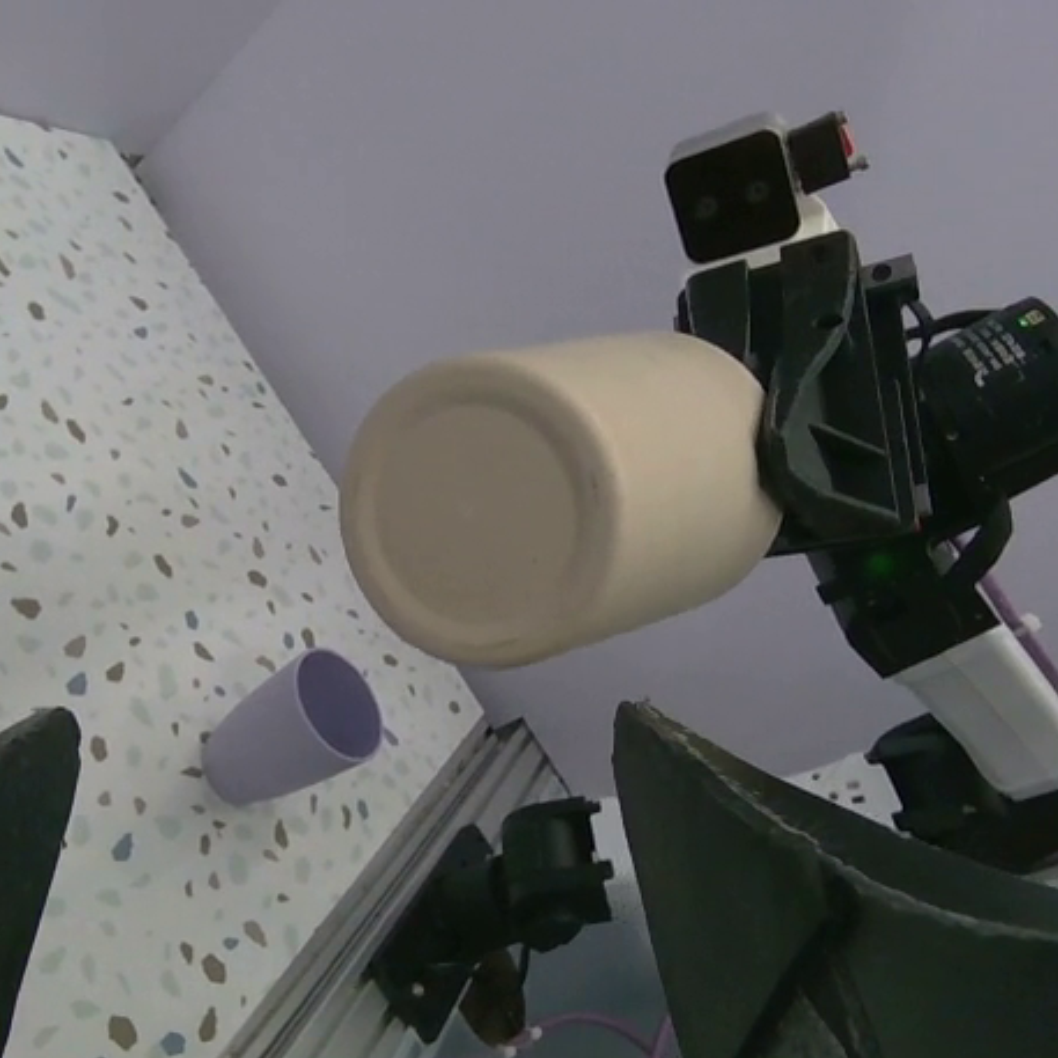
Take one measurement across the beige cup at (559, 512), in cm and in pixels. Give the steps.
Real size ≈ 5.5 cm
Opposite edges: (537, 348), (577, 644)
Size in pixels = √((577 − 537)² + (644 − 348)²) = 299 px
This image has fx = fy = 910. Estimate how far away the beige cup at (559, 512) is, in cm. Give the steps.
Distance from the camera = focal length × real size / size in pixels = 910 × 5.5 / 299 = 16.7 cm
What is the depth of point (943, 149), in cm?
69.8
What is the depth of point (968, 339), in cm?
34.0
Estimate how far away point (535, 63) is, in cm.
81.0
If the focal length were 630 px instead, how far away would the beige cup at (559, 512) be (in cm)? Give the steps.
Distance from the camera = focal length × real size / size in pixels = 630 × 5.5 / 299 = 11.6 cm
